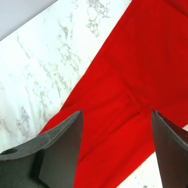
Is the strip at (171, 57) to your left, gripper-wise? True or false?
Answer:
false
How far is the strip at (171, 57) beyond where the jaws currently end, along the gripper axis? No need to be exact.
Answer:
18 centimeters
